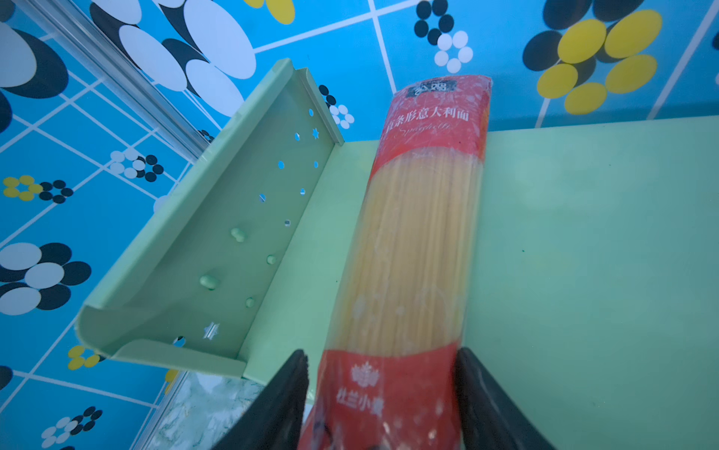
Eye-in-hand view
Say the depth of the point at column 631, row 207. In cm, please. The point at column 631, row 207 sits about 13.9 centimeters away.
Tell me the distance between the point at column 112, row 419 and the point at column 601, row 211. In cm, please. approx 75.4 centimeters
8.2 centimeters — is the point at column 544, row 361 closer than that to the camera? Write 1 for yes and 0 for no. 0
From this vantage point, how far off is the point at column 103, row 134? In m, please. I'd say 0.410 meters.
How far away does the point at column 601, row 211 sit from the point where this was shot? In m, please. The point at column 601, row 211 sits about 0.143 meters away.
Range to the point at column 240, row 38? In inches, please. The point at column 240, row 38 sits about 12.5 inches away.
